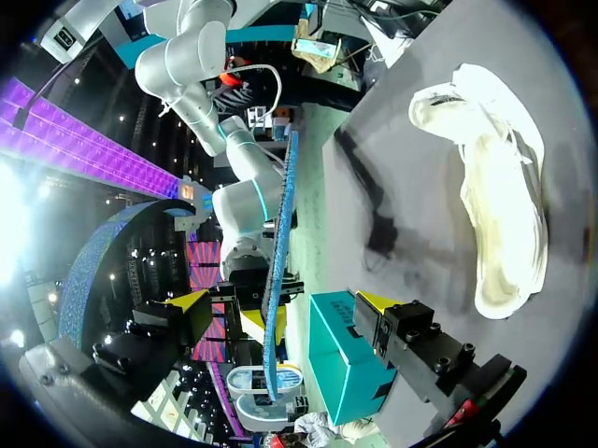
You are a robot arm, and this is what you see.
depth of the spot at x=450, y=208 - 24 cm.
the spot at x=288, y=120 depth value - 560 cm.
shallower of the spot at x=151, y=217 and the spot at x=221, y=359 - The spot at x=151, y=217.
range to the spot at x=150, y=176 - 416 cm.
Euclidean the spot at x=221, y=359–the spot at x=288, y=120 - 810 cm.
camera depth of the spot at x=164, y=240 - 527 cm.
